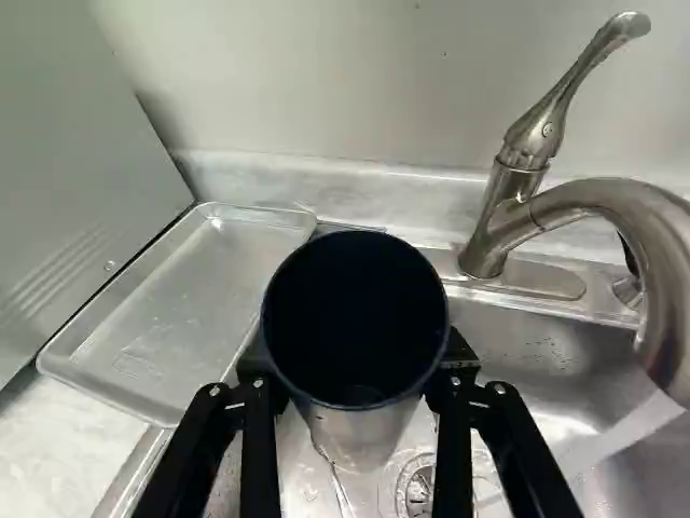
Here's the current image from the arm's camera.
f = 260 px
The shallow metal tray seen at (171, 314) sits 32 cm from the camera.
In this image, the depth of the faucet seen at (603, 203) is roughly 14 cm.
The depth of the spot at (411, 487) is 35 cm.
The camera's distance to the cup seen at (356, 314) comes out to 16 cm.
The spot at (492, 478) is farther from the camera than the spot at (405, 26) by 9 cm.
The camera's distance to the spot at (450, 381) comes out to 12 cm.
The camera is separated from the spot at (280, 80) by 32 cm.
The vector from the spot at (450, 381) to the shallow metal tray seen at (171, 314) has a length of 34 cm.
